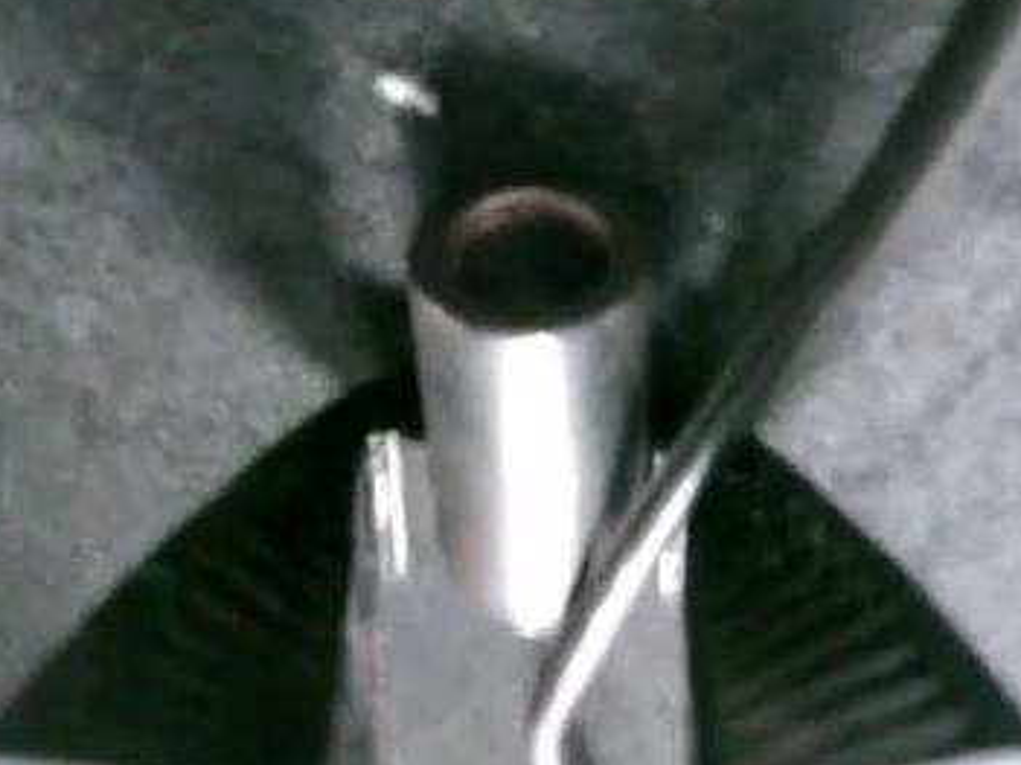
the silver sleeve measured width (inches) ... 0.7
max dimension of the silver sleeve (inches) ... 1.6
